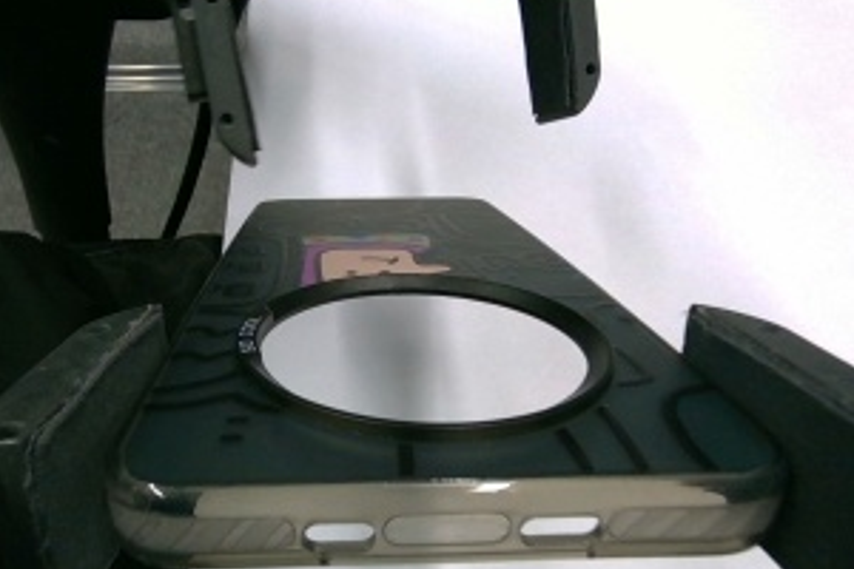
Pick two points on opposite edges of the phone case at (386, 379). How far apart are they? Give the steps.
Physical span ≈ 7.7 cm
Edge pixels: (155, 386), (692, 372)
Span in pixels = √((692 - 155)² + (386 - 372)²) = 537 px
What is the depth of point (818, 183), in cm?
30.2
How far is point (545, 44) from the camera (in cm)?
16.6
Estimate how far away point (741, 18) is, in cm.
39.3
